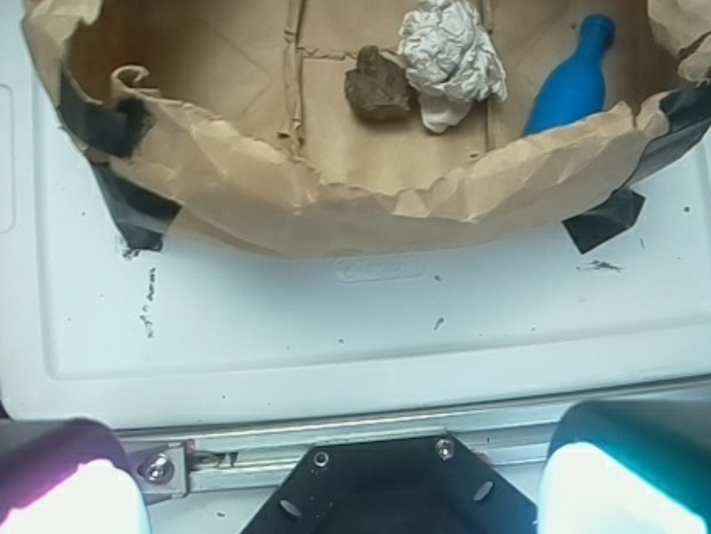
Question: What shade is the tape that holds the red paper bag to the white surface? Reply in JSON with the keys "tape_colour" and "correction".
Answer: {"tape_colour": "black", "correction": "The paper is brown, not red."}

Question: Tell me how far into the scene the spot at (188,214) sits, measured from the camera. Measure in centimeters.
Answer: 19.2

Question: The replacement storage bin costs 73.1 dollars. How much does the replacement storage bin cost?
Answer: The replacement storage bin costs 73.1 dollars.

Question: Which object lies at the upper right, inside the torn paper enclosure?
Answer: A blue bottle

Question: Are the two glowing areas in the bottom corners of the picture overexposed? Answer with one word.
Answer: Yes

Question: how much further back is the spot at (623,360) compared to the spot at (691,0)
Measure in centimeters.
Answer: 9.6

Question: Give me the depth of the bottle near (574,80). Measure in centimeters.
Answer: 27.8

